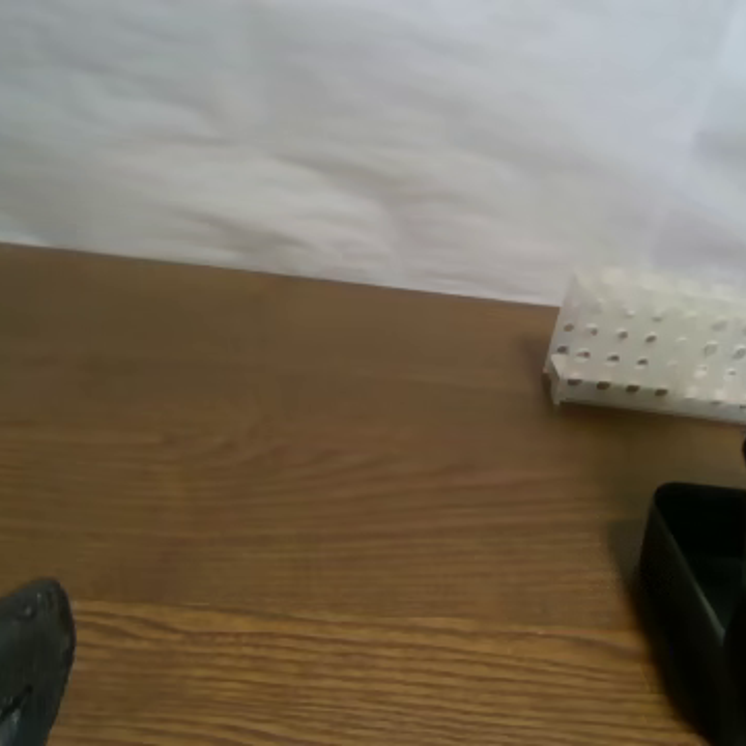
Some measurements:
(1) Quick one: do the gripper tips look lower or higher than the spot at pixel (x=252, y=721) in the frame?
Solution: higher
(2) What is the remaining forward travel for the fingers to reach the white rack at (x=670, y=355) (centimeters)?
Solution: 38 centimeters
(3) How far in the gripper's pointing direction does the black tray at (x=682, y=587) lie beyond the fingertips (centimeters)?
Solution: 17 centimeters
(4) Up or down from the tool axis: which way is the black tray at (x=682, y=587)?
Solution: down
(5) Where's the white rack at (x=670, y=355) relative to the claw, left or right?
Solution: right
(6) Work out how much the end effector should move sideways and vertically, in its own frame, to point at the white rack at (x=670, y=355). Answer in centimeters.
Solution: right by 17 centimeters, then down by 13 centimeters
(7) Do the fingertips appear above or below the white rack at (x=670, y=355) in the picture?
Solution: below
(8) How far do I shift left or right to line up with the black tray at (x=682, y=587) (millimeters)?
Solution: right by 121 millimeters
